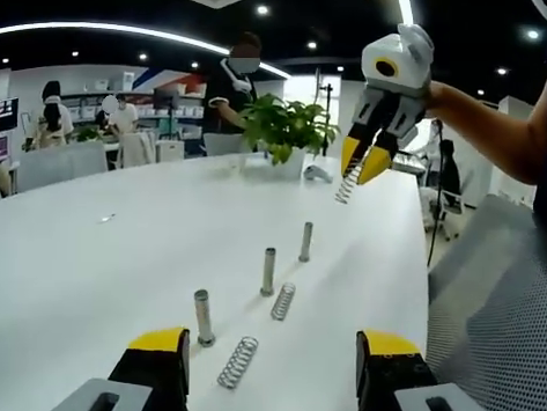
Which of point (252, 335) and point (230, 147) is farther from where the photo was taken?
point (230, 147)

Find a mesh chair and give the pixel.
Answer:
[515,314]

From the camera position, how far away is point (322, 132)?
89.6 cm

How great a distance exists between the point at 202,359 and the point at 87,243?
1.007 feet

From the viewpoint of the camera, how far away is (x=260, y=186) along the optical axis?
0.77m

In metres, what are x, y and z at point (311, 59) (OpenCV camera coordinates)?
(0.770, -3.042, 4.400)

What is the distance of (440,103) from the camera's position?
0.833ft

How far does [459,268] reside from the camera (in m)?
0.27

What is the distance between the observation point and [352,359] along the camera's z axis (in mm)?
182

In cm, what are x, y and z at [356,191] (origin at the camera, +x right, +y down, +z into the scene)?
(30.1, -5.2, 85.0)

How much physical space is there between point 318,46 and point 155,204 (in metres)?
4.65

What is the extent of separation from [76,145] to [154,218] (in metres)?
0.85

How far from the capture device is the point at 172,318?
0.21 m

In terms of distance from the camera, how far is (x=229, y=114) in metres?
1.36

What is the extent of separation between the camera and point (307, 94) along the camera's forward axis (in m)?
5.20

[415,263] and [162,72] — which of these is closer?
[415,263]

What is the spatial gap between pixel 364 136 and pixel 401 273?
218 millimetres

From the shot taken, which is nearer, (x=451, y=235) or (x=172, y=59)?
(x=451, y=235)
